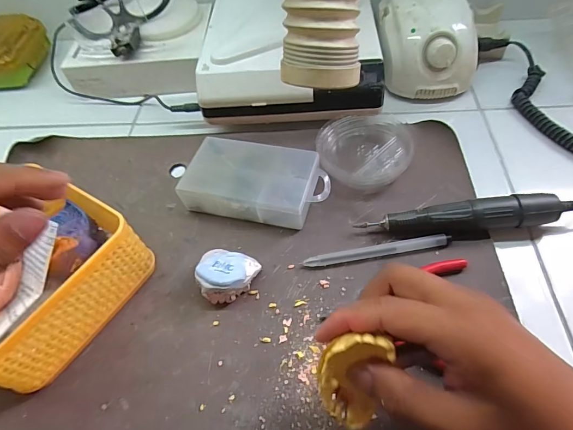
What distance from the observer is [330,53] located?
0.267 metres

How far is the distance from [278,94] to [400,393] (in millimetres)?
297

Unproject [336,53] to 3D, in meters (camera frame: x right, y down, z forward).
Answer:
(0.037, -0.118, 0.268)

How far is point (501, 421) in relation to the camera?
0.154 m

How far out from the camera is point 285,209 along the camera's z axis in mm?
322

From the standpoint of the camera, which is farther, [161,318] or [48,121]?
[48,121]

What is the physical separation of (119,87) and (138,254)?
10.57 inches

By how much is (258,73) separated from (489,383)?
326 millimetres

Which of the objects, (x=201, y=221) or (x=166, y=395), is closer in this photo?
(x=166, y=395)

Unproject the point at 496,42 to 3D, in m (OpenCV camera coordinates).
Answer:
(0.254, -0.208, 0.427)

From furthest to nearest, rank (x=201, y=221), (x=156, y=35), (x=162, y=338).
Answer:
(x=156, y=35) > (x=201, y=221) > (x=162, y=338)

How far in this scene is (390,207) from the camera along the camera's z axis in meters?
0.339

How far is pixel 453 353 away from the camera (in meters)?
0.164

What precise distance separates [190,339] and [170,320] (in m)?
0.024

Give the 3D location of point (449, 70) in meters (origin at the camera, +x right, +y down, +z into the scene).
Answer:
(0.178, -0.157, 0.390)

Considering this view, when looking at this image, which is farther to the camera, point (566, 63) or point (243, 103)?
point (566, 63)

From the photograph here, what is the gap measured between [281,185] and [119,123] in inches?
9.64

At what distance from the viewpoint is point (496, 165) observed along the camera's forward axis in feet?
1.190

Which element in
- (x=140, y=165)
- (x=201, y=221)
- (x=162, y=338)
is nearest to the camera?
(x=162, y=338)

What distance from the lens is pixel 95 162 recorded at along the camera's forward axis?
1.366ft

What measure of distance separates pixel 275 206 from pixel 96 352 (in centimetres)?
17.7

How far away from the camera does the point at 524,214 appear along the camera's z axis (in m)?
0.299

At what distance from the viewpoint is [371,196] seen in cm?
35.0
